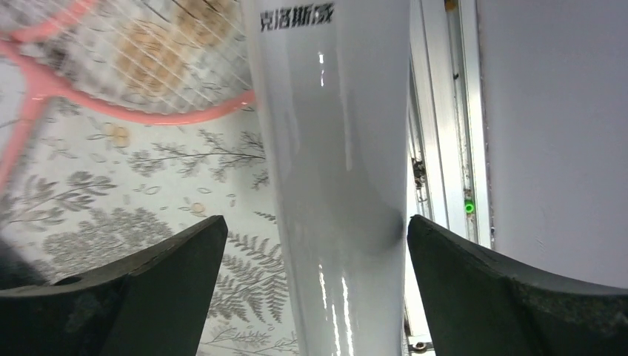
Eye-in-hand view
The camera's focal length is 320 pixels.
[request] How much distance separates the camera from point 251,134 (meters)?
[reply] 0.190 meters
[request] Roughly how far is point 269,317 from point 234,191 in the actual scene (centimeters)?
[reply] 10.7 centimeters
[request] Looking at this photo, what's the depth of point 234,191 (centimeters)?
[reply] 20.6 centimeters
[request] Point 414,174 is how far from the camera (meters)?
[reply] 0.203 meters
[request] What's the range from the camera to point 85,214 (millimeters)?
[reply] 221 millimeters
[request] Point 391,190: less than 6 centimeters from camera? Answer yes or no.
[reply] no
